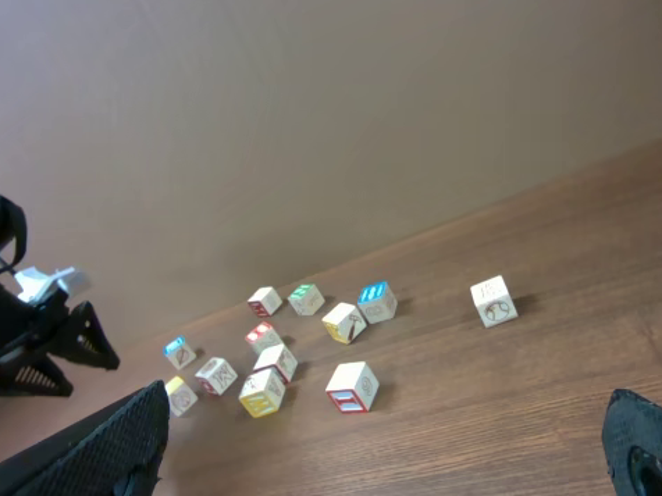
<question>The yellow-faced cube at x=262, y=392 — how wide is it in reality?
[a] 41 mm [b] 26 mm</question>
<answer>a</answer>
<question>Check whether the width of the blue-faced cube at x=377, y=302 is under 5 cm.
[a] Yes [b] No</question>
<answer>a</answer>
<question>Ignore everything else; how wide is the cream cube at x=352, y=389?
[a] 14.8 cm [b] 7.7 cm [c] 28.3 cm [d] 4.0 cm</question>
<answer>d</answer>
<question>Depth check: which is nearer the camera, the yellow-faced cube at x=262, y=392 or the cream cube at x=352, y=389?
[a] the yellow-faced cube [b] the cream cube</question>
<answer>b</answer>
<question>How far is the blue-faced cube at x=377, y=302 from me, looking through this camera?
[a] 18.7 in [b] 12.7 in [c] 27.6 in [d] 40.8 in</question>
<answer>a</answer>
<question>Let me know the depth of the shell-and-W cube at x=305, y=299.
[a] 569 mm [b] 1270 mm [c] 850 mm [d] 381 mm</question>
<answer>a</answer>
